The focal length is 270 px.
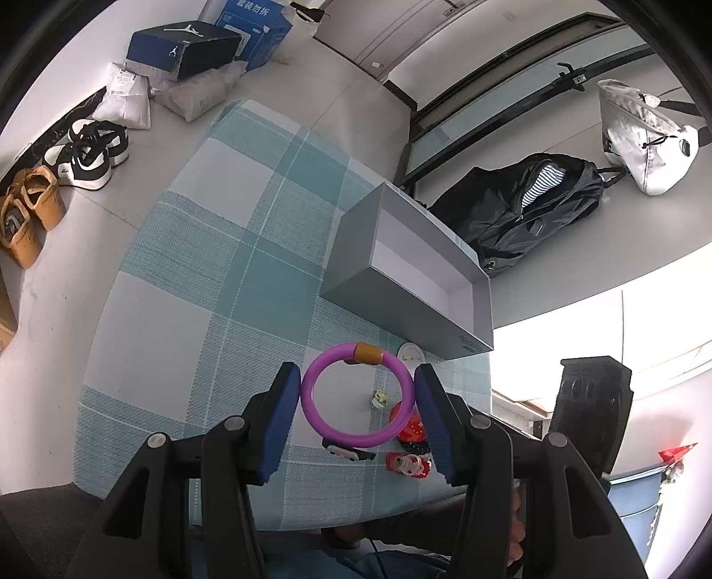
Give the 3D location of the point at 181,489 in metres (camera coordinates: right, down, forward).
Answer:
(-0.052, 0.055, 0.055)

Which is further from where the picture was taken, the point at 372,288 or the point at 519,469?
the point at 372,288

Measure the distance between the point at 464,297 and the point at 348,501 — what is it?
0.264 m

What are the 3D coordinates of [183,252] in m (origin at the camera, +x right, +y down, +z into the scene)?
(-0.118, -0.035, 0.159)

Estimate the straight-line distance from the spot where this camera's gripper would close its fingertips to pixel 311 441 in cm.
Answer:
8.8

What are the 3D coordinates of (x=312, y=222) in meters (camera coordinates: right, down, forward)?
(-0.040, -0.074, 0.242)

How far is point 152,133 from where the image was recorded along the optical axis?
520 mm

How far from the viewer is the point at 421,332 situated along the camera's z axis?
0.253 m

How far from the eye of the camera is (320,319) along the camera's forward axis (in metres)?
0.218

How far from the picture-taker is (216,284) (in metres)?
0.171

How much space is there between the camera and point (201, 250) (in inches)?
6.64

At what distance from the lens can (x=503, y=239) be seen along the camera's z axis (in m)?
0.523

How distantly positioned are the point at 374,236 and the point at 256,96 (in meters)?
1.107

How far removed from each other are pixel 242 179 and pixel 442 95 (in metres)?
2.062

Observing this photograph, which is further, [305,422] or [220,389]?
[305,422]

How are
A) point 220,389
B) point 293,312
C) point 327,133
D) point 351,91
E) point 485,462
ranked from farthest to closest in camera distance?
point 351,91 → point 327,133 → point 293,312 → point 220,389 → point 485,462

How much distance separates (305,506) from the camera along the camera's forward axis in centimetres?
15.7

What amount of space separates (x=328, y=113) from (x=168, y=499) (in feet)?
4.704

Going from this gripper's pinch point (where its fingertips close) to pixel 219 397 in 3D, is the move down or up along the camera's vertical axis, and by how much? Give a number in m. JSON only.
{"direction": "down", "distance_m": 0.024}

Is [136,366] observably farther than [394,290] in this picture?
No

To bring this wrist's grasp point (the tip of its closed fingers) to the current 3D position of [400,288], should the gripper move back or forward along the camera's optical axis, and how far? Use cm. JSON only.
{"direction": "forward", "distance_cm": 6.3}

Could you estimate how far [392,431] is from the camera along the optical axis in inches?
4.28

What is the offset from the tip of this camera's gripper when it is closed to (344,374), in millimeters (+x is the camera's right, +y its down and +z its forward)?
(-9, 22, 87)

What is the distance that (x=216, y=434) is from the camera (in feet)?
0.222

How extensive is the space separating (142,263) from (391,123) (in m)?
1.822

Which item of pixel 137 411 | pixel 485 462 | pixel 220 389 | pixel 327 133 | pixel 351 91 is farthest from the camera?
pixel 351 91

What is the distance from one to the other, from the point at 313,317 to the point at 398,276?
0.116m
